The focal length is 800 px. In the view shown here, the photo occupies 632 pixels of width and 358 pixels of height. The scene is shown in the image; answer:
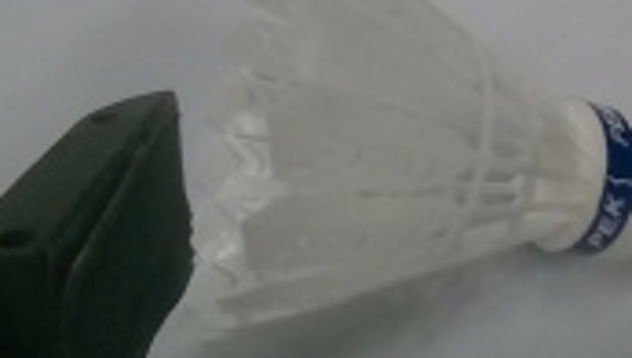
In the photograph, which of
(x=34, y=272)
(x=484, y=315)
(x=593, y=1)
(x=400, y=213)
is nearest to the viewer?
(x=34, y=272)

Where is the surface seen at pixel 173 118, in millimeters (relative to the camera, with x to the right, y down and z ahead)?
(-17, -7, 94)

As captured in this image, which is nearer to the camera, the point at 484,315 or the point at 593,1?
the point at 484,315

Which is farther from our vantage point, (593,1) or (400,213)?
(593,1)

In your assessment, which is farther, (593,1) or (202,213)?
(593,1)

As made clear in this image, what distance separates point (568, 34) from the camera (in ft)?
0.533

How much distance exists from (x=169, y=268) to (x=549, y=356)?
7.3cm

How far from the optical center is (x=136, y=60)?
155 mm

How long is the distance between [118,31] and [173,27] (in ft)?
0.035

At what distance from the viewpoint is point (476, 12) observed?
6.44 inches

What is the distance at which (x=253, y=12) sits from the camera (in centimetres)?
16.0

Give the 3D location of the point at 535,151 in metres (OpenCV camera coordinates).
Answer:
(0.033, -0.004, 0.116)

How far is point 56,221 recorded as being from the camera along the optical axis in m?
0.072

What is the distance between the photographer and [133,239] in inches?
3.27

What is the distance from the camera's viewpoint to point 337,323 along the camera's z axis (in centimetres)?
13.6

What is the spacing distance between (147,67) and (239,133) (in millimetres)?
23

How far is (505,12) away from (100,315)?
117 millimetres

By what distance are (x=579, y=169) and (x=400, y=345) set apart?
42 mm

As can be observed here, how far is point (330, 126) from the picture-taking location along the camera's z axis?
94 mm

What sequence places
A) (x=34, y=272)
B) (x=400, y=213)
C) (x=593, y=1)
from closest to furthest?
(x=34, y=272)
(x=400, y=213)
(x=593, y=1)

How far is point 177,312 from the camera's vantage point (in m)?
0.136

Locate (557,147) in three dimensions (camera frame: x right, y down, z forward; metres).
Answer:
(0.037, -0.005, 0.119)
